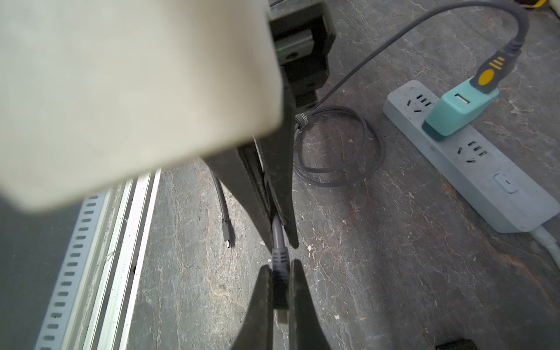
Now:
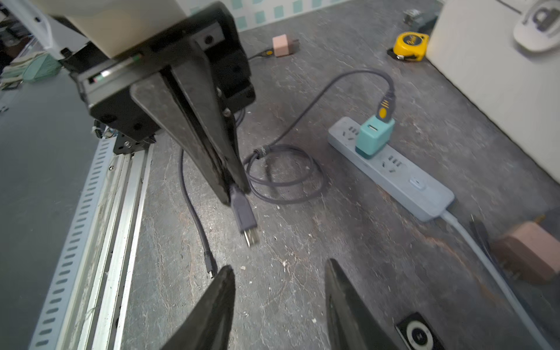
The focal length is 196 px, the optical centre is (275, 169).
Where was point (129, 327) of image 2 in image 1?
[145, 278]
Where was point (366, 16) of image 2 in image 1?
out of view
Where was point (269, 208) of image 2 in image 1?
[299, 183]
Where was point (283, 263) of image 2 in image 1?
[309, 248]
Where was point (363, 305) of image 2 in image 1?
on the gripper
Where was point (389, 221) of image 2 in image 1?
[449, 223]
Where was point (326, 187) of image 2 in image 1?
[372, 168]
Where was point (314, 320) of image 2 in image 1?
[337, 317]
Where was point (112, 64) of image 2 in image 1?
moved
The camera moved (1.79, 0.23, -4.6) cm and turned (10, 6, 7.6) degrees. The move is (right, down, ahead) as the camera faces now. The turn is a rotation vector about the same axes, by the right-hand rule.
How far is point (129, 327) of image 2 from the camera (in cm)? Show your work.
Same point in image 1: (145, 278)
Lens distortion: small, but non-square pixels can throw off triangulation
Estimated depth ≈ 24.6 cm
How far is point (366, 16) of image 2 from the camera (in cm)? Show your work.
Same point in image 1: out of view, so can't triangulate
Estimated depth ≈ 49.8 cm
